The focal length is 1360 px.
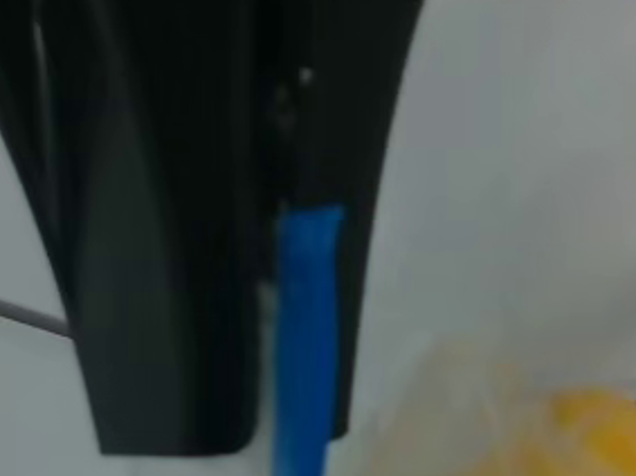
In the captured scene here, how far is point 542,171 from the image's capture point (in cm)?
41.3

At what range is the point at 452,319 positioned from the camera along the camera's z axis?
425mm

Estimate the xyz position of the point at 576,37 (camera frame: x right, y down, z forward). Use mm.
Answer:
(76, -59, 421)

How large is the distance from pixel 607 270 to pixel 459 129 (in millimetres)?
100

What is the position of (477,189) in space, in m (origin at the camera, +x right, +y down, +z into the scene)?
(0.050, -0.015, 0.438)

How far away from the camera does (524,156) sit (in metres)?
0.422

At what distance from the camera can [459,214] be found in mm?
441

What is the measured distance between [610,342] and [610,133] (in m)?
0.063

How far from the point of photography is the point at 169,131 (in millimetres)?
121

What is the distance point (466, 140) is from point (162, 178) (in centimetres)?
33.6

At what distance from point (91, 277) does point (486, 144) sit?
0.315 metres

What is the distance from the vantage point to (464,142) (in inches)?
17.84

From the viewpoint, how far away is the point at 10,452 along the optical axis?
0.529 meters

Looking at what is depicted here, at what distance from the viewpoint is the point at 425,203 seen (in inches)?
18.09

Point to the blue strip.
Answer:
[291, 398]
